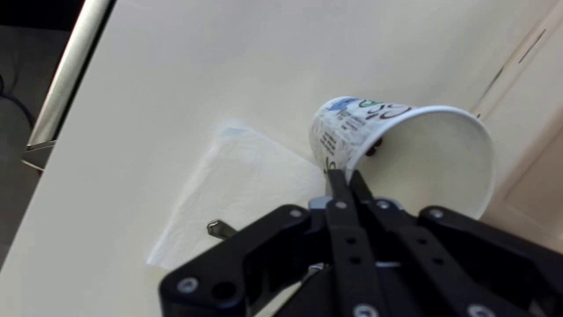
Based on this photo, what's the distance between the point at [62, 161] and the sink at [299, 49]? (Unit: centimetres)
can't see any sink

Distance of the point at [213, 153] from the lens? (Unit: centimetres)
around 31.2 cm

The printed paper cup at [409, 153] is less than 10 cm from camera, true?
no

